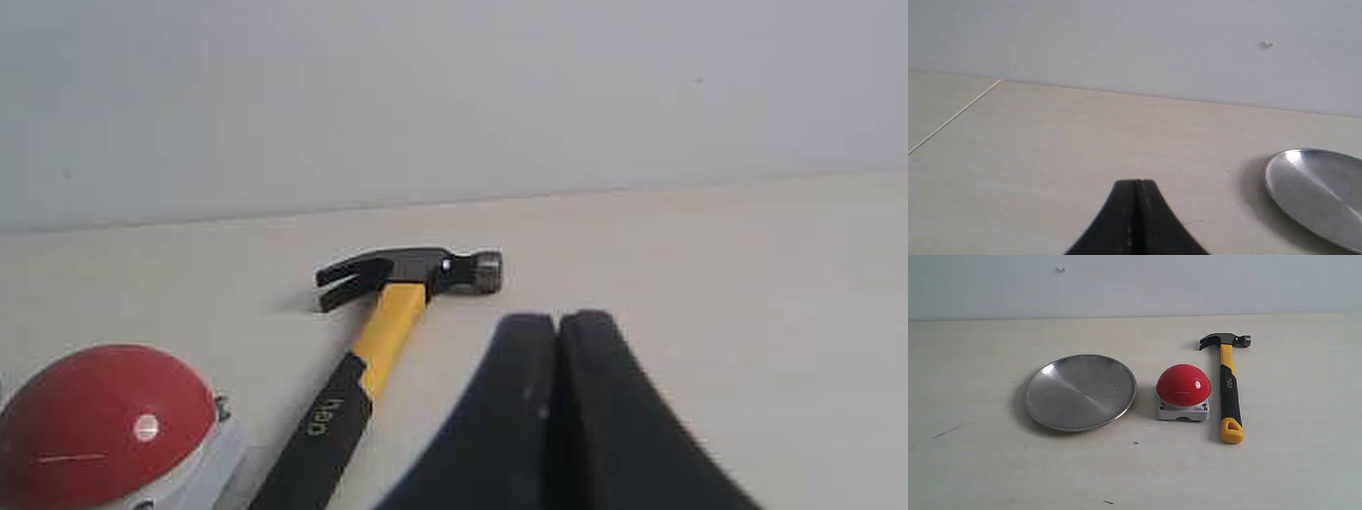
How far off is the hammer seen at (x=346, y=408) from whoever took this picture? No need to be exact. Reply in plain English. Answer: The estimated depth of the hammer seen at (x=346, y=408) from the camera is 46 cm.
What's the left-right and up-down distance between where the gripper is pointing and the hammer seen at (x=346, y=408)? No need to be exact. Reply in plain English. Answer: For the TCP to aim directly at the hammer seen at (x=346, y=408), the required in-plane correction is 9 cm left and 22 cm down.
